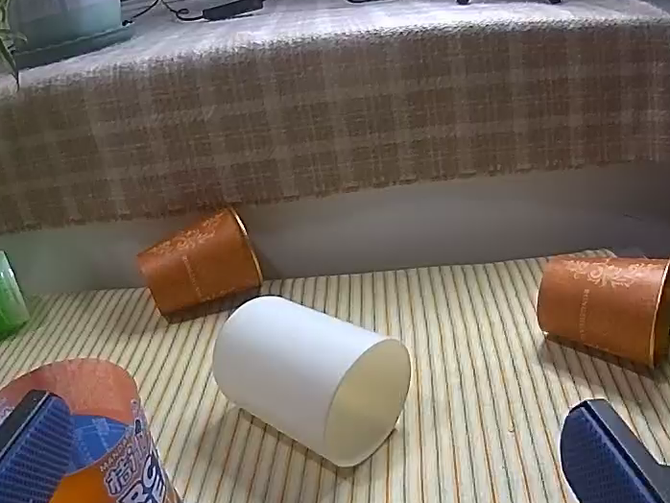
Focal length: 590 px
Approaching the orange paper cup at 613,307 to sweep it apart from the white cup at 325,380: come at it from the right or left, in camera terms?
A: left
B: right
A: left
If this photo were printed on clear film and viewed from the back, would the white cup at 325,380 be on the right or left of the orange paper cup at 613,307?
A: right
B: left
A: right
